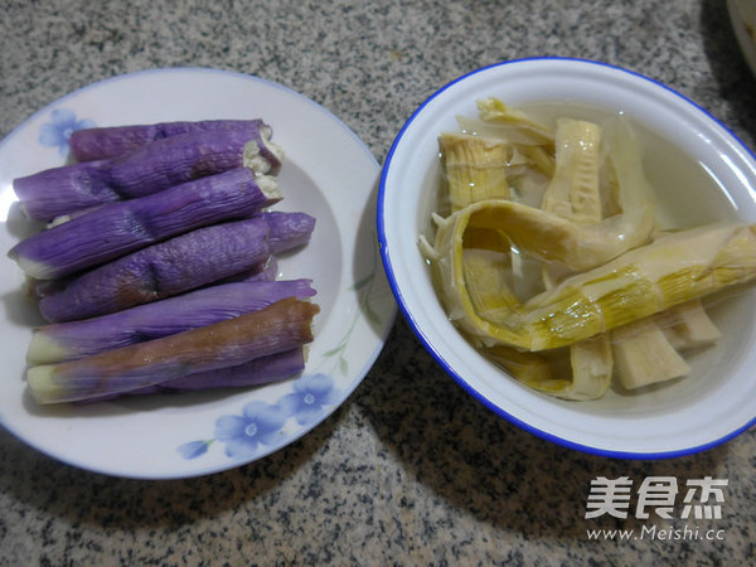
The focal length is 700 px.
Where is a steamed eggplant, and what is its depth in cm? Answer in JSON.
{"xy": [175, 355], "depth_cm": 34.1}
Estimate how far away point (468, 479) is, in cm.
37.8
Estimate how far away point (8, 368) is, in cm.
35.0
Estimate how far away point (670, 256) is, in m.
0.362
